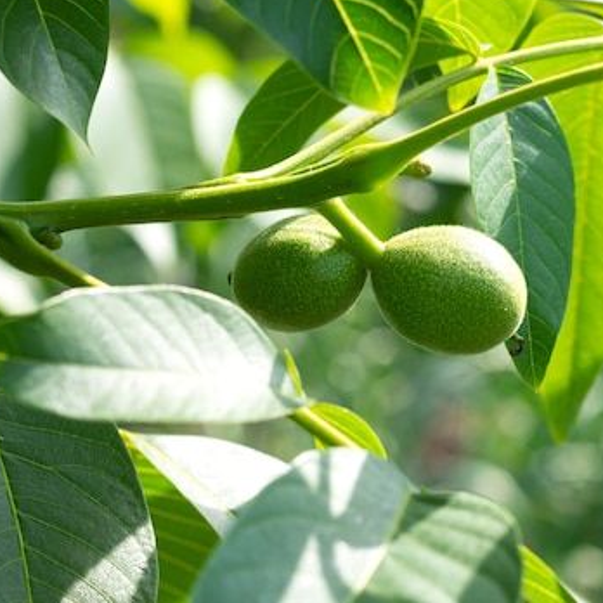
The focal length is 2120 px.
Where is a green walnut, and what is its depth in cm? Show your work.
Pixel: (449, 290)
Edge pixels: (371, 267), (524, 312)
Apparent size = √((524 - 371)² + (312 - 267)²) = 159 px
True size ≈ 4.2 cm
Distance = focal length × true size / apparent size = 2120 × 4.2 / 159 = 56.0 cm
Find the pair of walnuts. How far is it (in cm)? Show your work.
Pixel: (404, 281)
Edge pixels: (234, 267), (525, 295)
Apparent size = √((525 - 234)² + (295 - 267)²) = 292 px
True size ≈ 7.8 cm
Distance = focal length × true size / apparent size = 2120 × 7.8 / 292 = 56.6 cm
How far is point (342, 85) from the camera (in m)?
0.51
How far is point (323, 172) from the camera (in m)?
0.53
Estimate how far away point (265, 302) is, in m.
0.58
